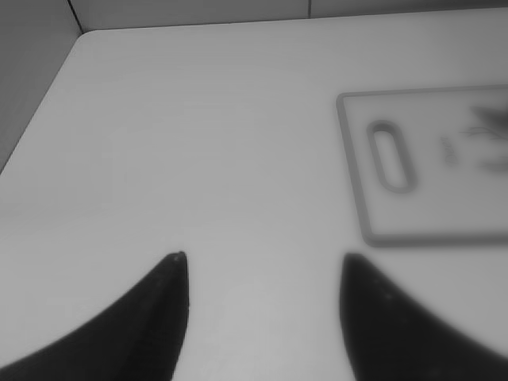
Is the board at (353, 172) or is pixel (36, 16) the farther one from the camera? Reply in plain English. Of the board at (353, 172) and pixel (36, 16), the more distant from the viewpoint is pixel (36, 16).
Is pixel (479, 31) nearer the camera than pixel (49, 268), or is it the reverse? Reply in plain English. In the depth comparison of pixel (479, 31) and pixel (49, 268), the closer one is pixel (49, 268).
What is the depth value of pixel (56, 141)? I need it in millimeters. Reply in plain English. Pixel (56, 141) is at a depth of 511 millimeters.
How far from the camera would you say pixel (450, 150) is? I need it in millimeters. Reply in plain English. The camera's distance to pixel (450, 150) comes out to 445 millimeters.
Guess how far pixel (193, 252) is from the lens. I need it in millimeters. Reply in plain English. From the viewpoint of this photo, pixel (193, 252) is 393 millimeters away.
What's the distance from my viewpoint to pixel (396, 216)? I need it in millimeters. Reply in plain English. The depth of pixel (396, 216) is 395 millimeters.
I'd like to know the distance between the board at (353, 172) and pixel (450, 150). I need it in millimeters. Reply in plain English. The distance separating the board at (353, 172) and pixel (450, 150) is roughly 116 millimeters.
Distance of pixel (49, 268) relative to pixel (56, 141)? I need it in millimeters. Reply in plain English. The actual distance between pixel (56, 141) and pixel (49, 268) is close to 189 millimeters.
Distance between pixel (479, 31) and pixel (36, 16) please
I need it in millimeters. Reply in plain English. Measured point to point, pixel (479, 31) and pixel (36, 16) are 656 millimeters apart.
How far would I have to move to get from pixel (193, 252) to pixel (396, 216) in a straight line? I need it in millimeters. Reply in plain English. distance from pixel (193, 252) to pixel (396, 216) is roughly 207 millimeters
